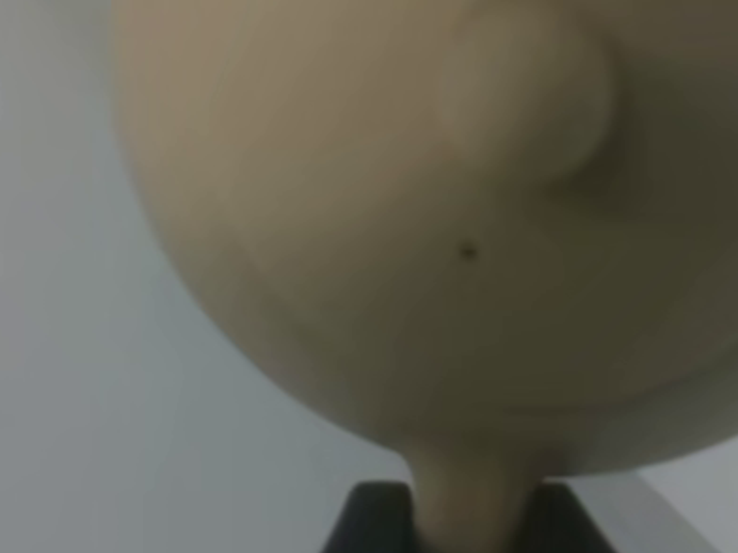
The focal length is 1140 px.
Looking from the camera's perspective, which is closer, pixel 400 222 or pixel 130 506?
pixel 400 222

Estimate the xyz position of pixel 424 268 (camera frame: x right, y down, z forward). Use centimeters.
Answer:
(0.5, -0.1, 9.5)

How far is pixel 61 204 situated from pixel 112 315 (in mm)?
37

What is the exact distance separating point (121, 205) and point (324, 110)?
10.94 inches

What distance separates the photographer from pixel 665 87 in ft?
0.29

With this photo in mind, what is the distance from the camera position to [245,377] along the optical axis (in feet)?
1.22

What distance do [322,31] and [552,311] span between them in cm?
3.0

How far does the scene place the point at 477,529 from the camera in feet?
0.34

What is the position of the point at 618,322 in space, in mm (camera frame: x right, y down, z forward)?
(21, 4, 96)

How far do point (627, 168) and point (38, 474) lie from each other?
308 mm

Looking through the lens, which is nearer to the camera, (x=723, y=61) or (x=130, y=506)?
(x=723, y=61)

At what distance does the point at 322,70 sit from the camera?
91 mm

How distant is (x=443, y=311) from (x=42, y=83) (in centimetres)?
28.2

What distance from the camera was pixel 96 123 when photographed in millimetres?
357

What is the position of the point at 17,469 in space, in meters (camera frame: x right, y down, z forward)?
(-0.107, 0.059, 0.364)

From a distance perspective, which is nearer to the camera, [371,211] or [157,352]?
[371,211]

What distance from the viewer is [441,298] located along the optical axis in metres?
0.10

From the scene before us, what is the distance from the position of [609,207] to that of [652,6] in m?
0.02

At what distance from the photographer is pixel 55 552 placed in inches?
14.48

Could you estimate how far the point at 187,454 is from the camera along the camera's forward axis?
14.51 inches

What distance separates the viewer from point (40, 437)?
364mm
